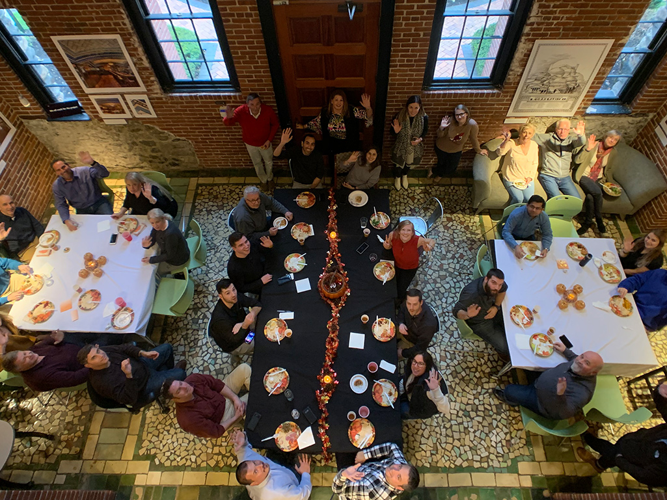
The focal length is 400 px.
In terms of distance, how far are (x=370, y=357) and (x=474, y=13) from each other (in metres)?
5.03

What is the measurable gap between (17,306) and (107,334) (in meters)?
1.18

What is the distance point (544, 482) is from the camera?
5.04m

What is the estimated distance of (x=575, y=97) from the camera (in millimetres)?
6704

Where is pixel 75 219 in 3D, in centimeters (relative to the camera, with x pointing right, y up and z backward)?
(-388, 46, -615)

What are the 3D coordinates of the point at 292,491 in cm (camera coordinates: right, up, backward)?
(-43, -257, -426)

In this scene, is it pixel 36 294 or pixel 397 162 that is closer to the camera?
pixel 36 294

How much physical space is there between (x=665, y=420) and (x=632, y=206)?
3.61 m

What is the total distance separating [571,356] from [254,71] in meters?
6.04

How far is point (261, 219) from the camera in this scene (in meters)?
5.93

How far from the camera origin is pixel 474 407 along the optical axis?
556 cm

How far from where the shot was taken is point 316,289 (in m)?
5.36

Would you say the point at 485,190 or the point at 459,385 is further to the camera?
the point at 485,190

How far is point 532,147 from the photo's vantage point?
6945mm

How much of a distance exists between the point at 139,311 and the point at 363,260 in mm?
3032

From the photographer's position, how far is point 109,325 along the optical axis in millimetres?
5211

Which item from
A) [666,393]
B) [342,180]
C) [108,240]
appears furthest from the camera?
[342,180]

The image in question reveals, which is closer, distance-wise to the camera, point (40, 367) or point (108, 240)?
point (40, 367)

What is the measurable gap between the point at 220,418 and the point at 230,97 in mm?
5025

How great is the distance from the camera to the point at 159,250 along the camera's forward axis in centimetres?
573

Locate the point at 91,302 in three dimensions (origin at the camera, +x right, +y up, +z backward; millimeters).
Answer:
(-3173, -693, -5338)

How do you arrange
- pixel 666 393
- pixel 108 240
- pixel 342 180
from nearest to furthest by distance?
1. pixel 666 393
2. pixel 108 240
3. pixel 342 180

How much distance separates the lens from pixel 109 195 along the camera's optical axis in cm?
706
